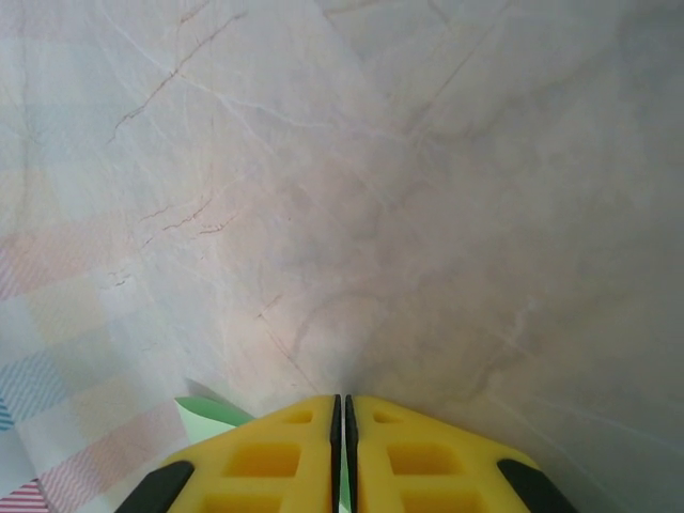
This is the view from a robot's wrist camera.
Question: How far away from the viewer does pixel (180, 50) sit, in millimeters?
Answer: 91mm

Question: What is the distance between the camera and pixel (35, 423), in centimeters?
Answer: 41.6cm

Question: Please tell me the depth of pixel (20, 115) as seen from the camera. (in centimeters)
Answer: 16.5cm

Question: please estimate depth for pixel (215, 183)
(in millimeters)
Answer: 98mm

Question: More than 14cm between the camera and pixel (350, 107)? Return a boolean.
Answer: false

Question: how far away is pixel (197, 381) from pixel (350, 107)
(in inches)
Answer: 4.3in

